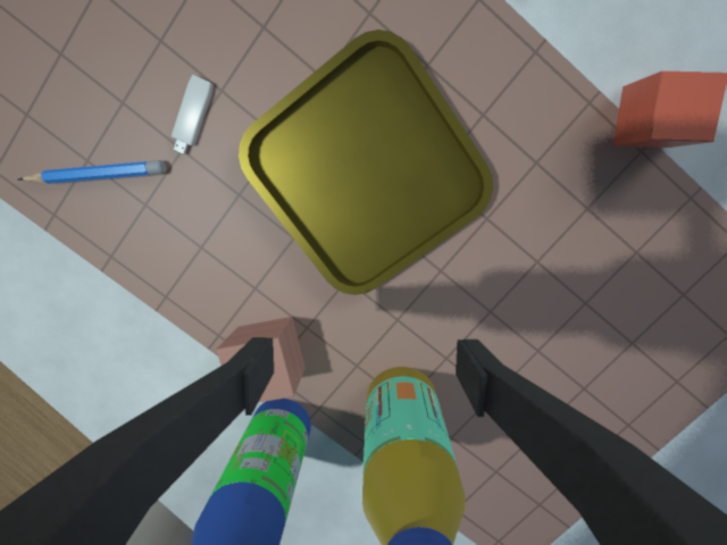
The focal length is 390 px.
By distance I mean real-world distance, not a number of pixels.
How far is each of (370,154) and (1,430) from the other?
4.263 feet

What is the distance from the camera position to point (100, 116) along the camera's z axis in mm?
249

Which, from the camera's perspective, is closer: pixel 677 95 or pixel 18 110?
pixel 677 95

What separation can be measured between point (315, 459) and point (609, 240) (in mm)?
262

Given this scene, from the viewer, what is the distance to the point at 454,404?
0.285 metres

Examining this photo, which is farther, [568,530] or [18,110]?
[568,530]

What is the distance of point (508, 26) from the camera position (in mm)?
230

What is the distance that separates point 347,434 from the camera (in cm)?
29.4

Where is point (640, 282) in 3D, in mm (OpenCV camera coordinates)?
(185, 6, 261)

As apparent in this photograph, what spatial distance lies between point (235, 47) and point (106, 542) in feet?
0.821

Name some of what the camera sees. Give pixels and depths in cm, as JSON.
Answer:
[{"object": "plug", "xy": [191, 114], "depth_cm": 24.1}, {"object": "pencil", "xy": [98, 172], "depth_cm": 24.9}, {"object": "tray", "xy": [366, 164], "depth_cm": 24.7}, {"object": "cube", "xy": [283, 354], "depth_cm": 23.9}, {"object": "bottle", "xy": [409, 463], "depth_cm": 18.4}]

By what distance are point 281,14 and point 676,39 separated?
23.4 centimetres

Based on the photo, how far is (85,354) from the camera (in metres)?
0.286

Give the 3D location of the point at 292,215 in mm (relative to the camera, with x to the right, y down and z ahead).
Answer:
(-47, -38, 256)

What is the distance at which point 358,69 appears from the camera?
235 millimetres

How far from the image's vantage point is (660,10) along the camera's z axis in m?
0.226

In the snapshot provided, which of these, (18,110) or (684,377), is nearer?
(18,110)

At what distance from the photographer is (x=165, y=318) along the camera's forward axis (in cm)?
27.8
